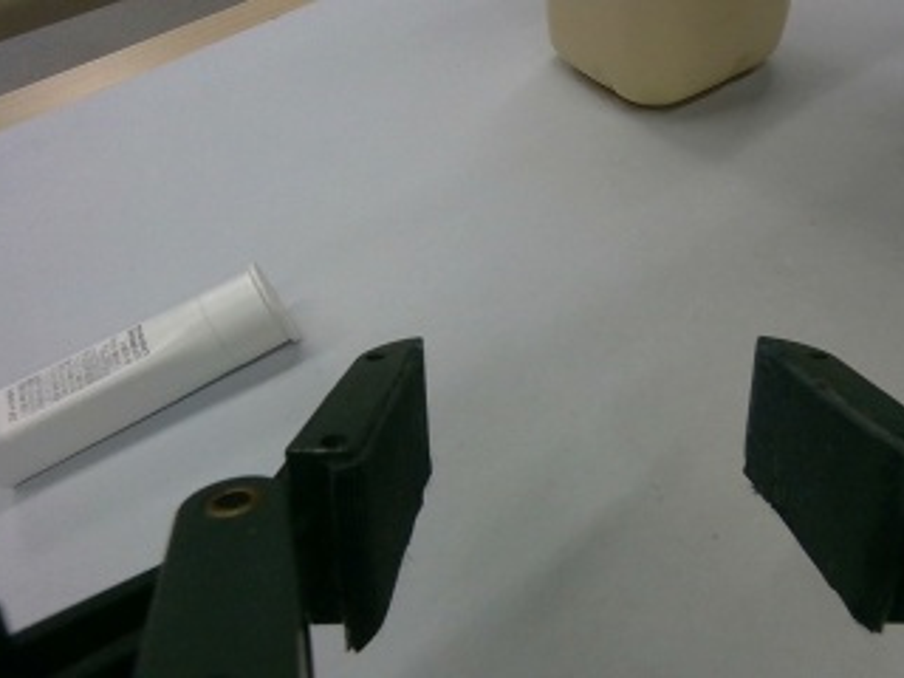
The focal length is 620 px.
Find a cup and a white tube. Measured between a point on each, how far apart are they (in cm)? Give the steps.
Cup: at (668, 49), depth ≈ 22.9 cm
White tube: at (111, 374), depth ≈ 16.9 cm
Gap across the image ≈ 20.4 cm
Depth gap = 22.9 - 16.9 = 6.0 cm
Distance = sqrt(gap across the image^2 + depth gap^2) = sqrt(20.4^2 + 6.0^2) = 21.3 cm
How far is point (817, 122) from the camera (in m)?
0.245
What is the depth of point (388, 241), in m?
0.222
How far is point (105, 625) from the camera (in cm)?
6.1
